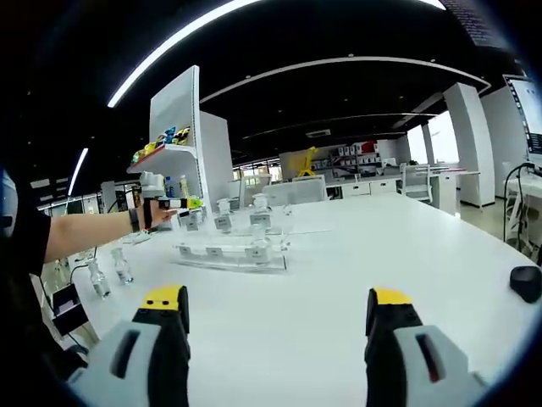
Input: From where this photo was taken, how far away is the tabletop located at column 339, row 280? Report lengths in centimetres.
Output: About 28.0 cm.
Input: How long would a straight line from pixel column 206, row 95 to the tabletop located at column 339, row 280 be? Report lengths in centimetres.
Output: About 359.1 cm.
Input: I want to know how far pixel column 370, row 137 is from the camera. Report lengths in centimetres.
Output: About 543.7 cm.
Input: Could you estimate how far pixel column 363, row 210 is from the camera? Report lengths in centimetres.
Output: About 73.0 cm.
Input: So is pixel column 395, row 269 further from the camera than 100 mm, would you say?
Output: Yes.
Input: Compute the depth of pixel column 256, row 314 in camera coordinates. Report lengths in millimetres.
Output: About 227 mm.
